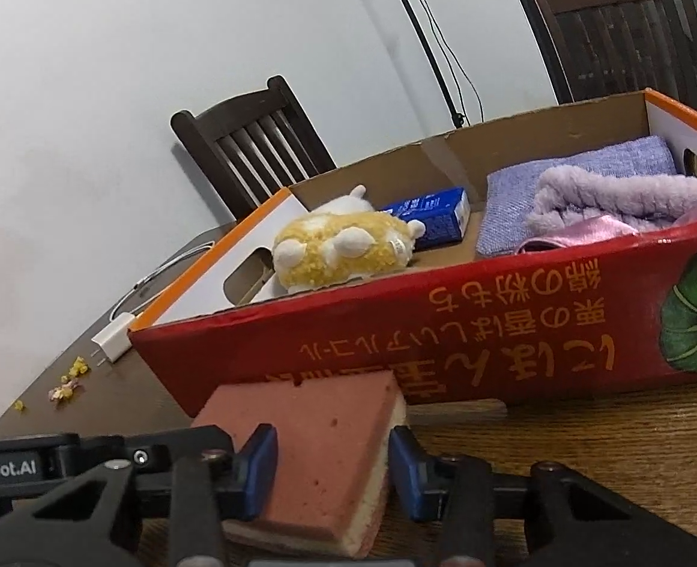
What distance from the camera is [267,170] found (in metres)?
0.957

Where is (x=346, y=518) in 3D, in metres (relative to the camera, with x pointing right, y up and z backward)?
(0.000, -0.068, -0.117)

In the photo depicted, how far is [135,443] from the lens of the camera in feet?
0.450

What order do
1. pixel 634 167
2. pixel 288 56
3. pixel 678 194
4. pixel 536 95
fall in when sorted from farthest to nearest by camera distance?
pixel 536 95 > pixel 288 56 > pixel 634 167 > pixel 678 194

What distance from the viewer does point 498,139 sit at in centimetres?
32.2

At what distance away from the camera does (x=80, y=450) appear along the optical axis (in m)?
0.117

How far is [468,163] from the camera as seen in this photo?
340 mm

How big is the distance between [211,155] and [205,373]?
0.674 meters

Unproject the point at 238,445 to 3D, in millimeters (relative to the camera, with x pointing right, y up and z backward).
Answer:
(-41, -60, -155)

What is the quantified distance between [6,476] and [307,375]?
131mm

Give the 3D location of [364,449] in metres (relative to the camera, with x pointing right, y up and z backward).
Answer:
(0.005, -0.053, -0.135)

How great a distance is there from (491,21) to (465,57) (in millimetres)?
194

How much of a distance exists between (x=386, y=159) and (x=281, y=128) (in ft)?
2.485

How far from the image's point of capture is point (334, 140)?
4.261 ft

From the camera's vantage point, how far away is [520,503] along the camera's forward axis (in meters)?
0.085

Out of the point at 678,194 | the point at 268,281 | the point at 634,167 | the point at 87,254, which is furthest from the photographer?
the point at 87,254

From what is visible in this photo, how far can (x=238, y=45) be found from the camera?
1.004m

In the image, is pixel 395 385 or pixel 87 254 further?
pixel 87 254

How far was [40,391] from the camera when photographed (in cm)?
47.6

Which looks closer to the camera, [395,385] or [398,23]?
[395,385]

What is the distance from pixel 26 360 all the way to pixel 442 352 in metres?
0.650

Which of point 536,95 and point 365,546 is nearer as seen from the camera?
point 365,546

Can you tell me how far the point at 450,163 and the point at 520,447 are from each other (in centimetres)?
25.2
